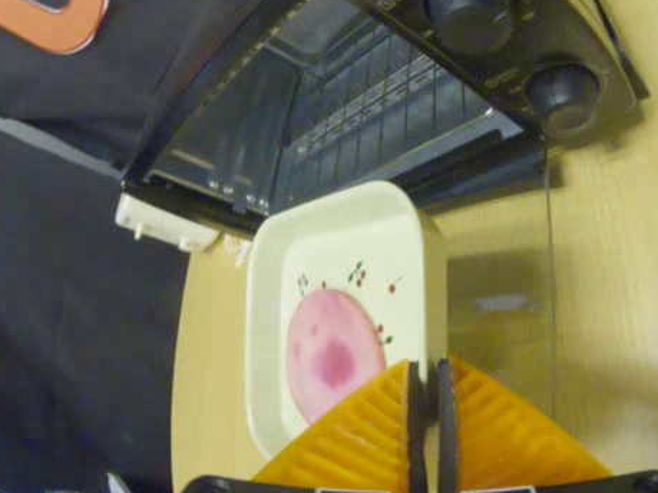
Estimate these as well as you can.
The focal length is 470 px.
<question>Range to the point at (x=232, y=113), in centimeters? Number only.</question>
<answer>42.3</answer>
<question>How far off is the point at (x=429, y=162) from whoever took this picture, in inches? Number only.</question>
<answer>11.8</answer>
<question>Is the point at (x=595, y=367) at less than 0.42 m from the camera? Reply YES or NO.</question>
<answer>YES</answer>
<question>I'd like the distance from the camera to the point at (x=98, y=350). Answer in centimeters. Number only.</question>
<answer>101.0</answer>
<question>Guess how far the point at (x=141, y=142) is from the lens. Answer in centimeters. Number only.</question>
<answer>32.4</answer>
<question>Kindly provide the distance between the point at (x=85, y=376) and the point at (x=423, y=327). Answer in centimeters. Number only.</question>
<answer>111.1</answer>
